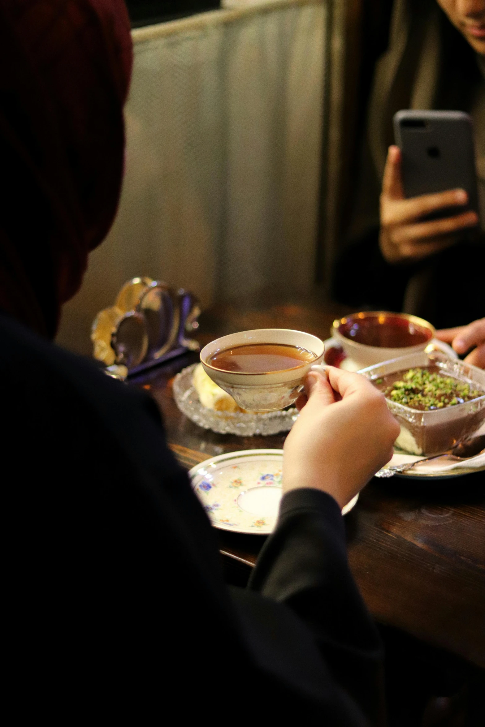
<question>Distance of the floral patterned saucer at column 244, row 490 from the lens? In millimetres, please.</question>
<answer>861 mm</answer>
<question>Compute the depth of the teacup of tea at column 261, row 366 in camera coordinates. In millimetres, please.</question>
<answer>764 mm</answer>
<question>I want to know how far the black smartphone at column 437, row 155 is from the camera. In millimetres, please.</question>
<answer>1300 mm</answer>
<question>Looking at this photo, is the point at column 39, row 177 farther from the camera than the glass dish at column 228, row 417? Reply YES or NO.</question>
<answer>NO</answer>
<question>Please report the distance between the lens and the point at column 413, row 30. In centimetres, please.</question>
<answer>147.4 cm</answer>
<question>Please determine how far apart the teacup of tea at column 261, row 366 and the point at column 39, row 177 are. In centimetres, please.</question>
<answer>20.2 cm</answer>
